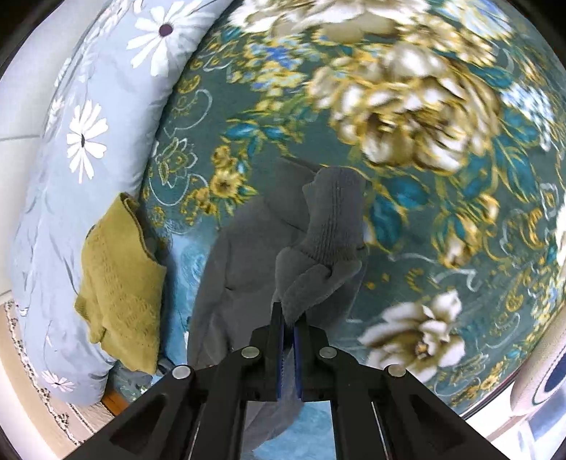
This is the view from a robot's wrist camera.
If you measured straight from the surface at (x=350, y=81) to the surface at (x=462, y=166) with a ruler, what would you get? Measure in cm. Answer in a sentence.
The vector from the surface at (x=350, y=81) to the surface at (x=462, y=166) has a length of 16.8cm.
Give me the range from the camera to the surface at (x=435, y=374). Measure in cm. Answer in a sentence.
Judging by eye, the surface at (x=435, y=374) is 24.2cm from the camera.
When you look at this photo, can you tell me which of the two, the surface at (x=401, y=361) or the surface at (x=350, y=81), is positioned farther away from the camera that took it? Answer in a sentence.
Between the surface at (x=350, y=81) and the surface at (x=401, y=361), the one that lies farther from the camera is the surface at (x=401, y=361).
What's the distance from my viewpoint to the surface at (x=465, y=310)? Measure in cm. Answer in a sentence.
From where the picture was taken, the surface at (x=465, y=310) is about 21.8cm away.
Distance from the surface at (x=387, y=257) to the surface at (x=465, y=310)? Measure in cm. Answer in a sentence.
The real-world distance between the surface at (x=465, y=310) and the surface at (x=387, y=257) is approximately 15.2cm.
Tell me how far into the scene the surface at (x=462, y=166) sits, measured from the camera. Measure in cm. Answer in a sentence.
Measured from the camera, the surface at (x=462, y=166) is 19.5cm away.
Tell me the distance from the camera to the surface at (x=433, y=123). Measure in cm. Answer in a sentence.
The z-distance from the camera to the surface at (x=433, y=123) is 19.8cm.
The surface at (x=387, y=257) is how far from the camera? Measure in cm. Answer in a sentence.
The distance between the lens and the surface at (x=387, y=257) is 24.6cm.
